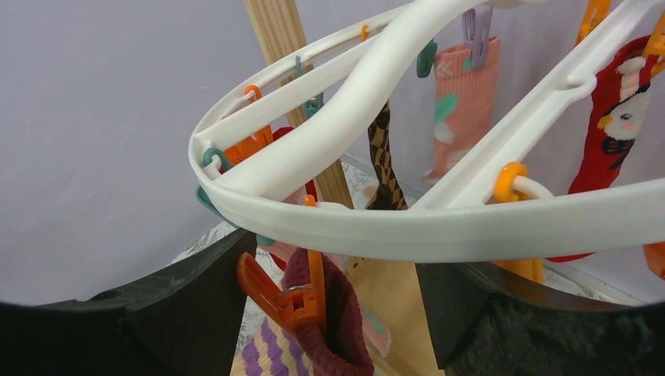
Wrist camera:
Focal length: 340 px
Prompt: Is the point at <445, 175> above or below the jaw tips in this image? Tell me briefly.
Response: The point at <445, 175> appears above the jaw tips in the image.

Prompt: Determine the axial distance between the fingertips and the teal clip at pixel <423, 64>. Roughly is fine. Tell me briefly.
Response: 259 mm from the fingertips.

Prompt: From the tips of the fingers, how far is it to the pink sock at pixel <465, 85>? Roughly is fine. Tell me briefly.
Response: The gap is 290 mm.

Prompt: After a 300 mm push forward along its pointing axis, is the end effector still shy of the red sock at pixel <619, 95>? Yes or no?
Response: No

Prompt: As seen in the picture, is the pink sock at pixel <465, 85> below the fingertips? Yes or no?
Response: No.

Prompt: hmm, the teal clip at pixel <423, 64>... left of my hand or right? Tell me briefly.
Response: Going by the photo, right.

